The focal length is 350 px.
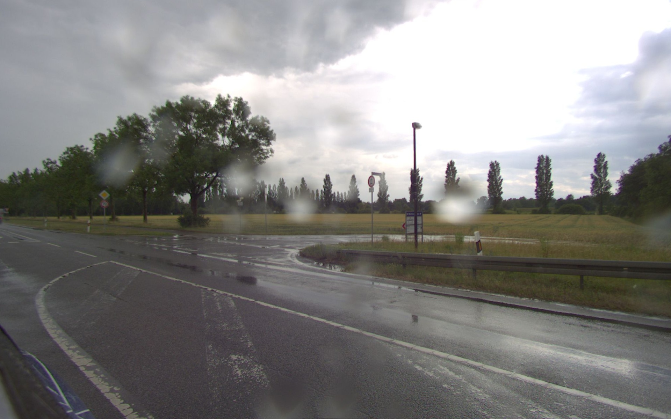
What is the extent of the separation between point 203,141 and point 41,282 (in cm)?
2521

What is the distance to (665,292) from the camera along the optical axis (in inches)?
253

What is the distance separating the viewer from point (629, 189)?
6469 cm

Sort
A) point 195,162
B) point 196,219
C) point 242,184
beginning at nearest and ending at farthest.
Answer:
1. point 195,162
2. point 242,184
3. point 196,219

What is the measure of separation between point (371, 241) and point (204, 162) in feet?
52.2

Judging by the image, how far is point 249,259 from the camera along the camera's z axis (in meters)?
11.9

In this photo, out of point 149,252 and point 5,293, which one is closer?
point 5,293

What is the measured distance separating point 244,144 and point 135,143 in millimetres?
10926

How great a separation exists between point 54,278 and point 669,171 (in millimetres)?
58383

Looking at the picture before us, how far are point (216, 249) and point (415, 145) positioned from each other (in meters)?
9.71

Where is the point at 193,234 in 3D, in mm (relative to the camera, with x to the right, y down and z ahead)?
(-11280, 2100, 28687)

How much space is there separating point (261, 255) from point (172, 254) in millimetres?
3544

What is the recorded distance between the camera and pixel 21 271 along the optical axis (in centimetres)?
922

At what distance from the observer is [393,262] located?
31.6 ft

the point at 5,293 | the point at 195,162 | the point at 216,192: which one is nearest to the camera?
the point at 5,293

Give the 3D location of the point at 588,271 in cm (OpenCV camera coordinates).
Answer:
(477, 114, 643)

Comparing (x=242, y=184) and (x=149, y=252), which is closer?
(x=149, y=252)

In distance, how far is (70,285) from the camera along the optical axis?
7292mm

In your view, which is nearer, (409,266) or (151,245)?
(409,266)

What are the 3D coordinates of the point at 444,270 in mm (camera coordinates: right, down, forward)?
(2994, 1573, 9125)

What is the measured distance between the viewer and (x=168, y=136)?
30020 millimetres

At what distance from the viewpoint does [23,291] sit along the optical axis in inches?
266

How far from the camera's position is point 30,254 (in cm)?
1334
